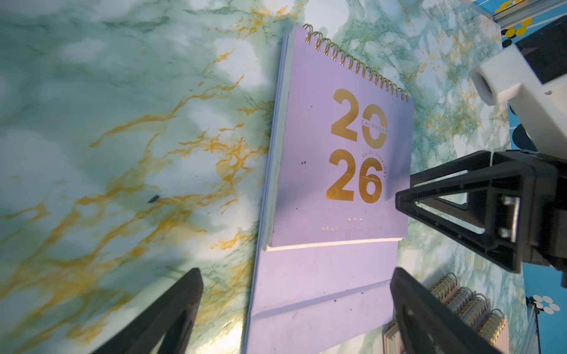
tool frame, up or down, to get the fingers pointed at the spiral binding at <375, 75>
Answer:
up
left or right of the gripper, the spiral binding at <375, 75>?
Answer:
right
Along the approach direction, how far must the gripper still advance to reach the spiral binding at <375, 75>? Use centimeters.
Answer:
~13.5 centimeters
